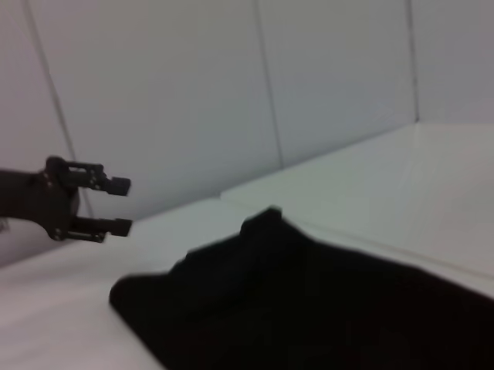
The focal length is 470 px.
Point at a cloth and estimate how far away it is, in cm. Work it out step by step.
Position in the image: (270, 297)
Opposite edges: (112, 289), (465, 289)
Span in pixels = 465 - 112 = 353 px
True span: about 36.0 cm
Depth = focal length * true span / span in pixels = 470 * 36.0 / 353 = 47.9 cm
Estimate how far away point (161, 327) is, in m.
0.444
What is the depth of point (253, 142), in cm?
93.0
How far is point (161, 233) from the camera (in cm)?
70.5
